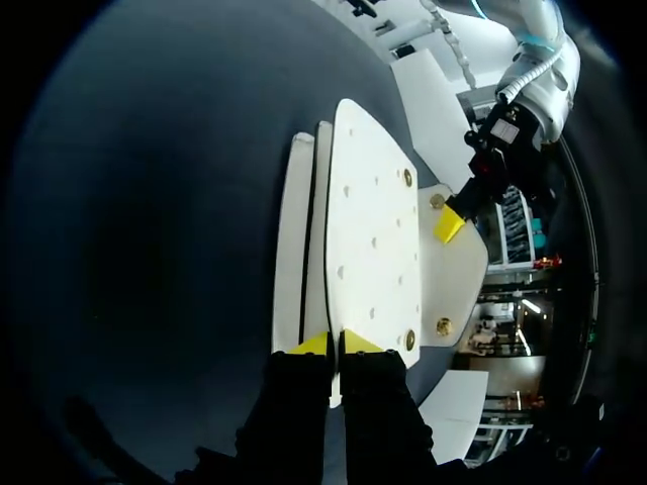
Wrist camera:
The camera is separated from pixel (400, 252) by 6.9 inches.
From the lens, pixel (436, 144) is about 15.8 inches away.
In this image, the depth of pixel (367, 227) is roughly 5.5 inches.
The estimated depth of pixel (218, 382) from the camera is 4.0 inches.
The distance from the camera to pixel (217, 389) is 4.0 inches.
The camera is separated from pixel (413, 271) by 7.6 inches.
